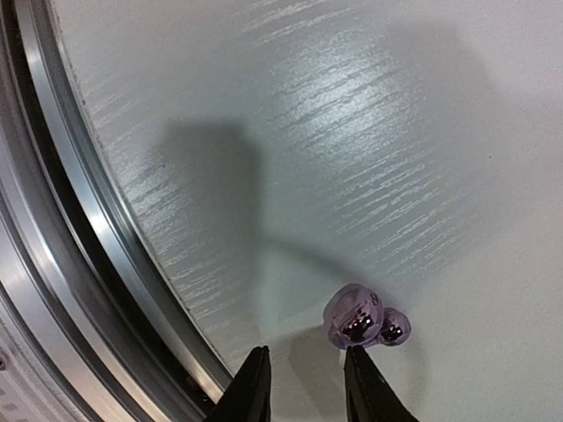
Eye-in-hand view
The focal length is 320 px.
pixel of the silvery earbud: (364, 320)
